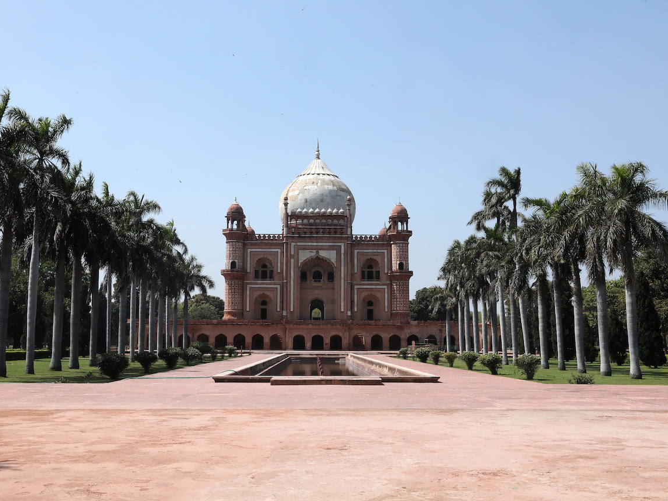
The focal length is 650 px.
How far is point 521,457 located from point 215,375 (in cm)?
1547

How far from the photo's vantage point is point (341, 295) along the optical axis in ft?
197

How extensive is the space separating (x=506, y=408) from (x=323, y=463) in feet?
21.9

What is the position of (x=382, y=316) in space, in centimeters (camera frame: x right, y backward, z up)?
(448, -6061, -610)

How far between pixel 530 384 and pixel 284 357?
79.3 ft

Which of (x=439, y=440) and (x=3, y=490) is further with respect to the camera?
(x=439, y=440)

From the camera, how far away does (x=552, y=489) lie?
6146 millimetres

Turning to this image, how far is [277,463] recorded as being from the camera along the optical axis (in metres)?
7.23

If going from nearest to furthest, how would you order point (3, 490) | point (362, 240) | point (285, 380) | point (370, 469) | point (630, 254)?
point (3, 490) → point (370, 469) → point (285, 380) → point (630, 254) → point (362, 240)

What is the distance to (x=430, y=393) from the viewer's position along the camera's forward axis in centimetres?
1604

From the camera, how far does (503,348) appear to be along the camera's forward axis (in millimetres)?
35285

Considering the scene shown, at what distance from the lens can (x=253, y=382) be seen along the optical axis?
64.1 ft

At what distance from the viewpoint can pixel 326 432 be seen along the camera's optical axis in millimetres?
9547

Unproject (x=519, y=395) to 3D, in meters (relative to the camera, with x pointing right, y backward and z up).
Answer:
(4.40, -15.69, -3.47)

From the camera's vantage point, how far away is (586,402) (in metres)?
14.3

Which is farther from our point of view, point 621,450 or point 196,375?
point 196,375

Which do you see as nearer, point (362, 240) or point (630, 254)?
point (630, 254)

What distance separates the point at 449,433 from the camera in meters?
9.52

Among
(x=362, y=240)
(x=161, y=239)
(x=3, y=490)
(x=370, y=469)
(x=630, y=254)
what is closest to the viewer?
(x=3, y=490)

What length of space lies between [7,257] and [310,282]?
40.8 metres

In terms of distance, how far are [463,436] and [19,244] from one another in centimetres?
1975

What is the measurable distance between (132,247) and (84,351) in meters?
21.2

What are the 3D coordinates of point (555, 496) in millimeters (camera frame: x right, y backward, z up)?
(1968, -5859, -2186)
